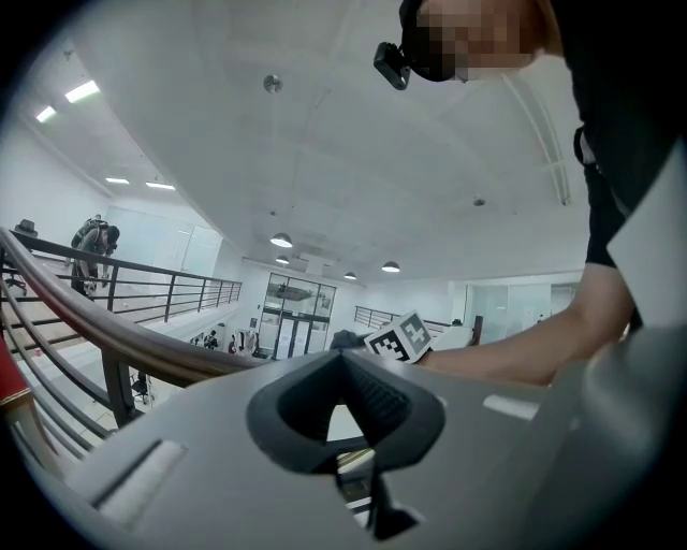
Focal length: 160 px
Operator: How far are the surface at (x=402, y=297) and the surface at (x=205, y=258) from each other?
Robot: 6.27 meters
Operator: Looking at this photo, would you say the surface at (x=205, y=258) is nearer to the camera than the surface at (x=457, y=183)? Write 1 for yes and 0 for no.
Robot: 0
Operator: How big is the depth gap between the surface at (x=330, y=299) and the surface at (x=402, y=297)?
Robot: 2.51 meters
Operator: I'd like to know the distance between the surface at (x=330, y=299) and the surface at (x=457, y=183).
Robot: 7.09 meters
